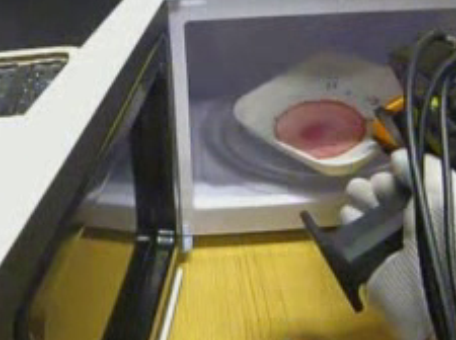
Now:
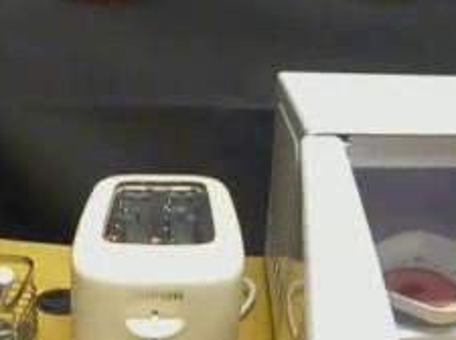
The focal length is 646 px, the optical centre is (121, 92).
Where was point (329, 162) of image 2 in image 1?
[153, 17]
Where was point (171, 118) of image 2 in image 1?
out of view
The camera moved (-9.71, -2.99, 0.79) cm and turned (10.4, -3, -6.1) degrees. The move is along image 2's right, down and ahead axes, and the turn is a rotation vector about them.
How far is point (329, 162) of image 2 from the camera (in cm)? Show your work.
Match in image 1: (153, 17)
Lens distortion: too large to triangulate
Estimated depth ~ 39.1 cm
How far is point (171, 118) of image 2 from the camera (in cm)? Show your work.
Match in image 1: out of view, so can't triangulate
Estimated depth ~ 83.6 cm
